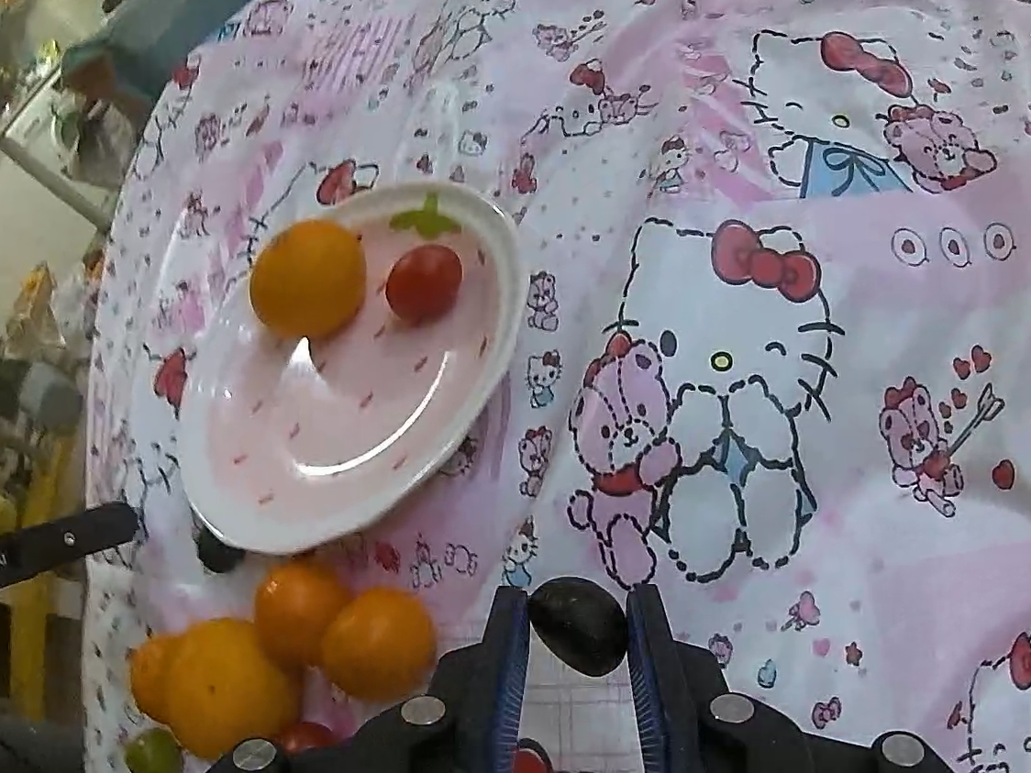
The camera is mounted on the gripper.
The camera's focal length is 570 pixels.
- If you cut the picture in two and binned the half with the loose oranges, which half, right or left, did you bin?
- left
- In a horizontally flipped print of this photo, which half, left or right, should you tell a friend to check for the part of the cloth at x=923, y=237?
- left
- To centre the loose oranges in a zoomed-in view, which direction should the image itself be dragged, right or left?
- right
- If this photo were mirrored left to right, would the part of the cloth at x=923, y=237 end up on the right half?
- no
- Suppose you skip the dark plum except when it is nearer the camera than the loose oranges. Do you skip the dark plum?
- no
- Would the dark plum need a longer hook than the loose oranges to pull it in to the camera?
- no
